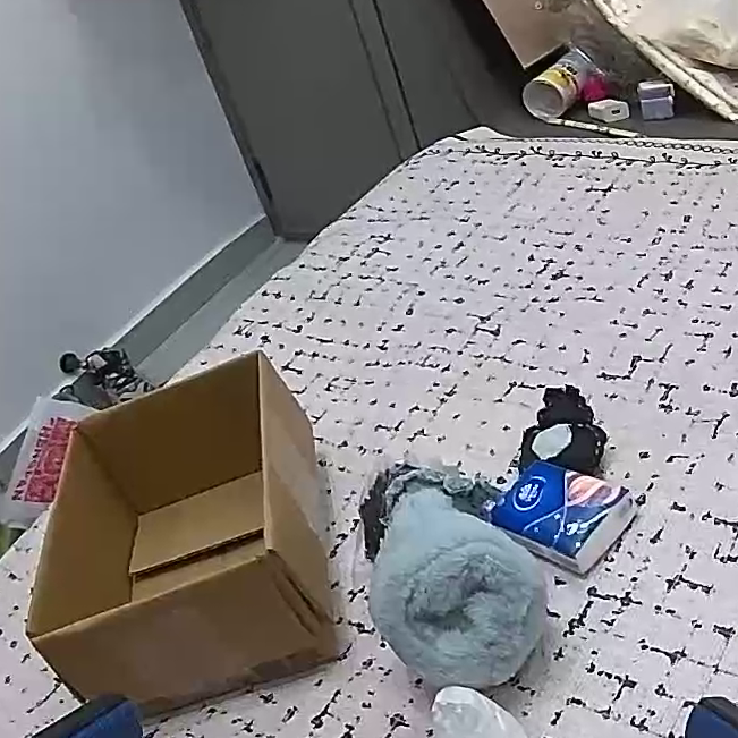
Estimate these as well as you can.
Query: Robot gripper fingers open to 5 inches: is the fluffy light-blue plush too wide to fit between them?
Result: No.
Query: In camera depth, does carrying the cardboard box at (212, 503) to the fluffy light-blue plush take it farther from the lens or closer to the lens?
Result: Closer.
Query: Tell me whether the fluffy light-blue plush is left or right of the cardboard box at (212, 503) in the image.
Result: Right.
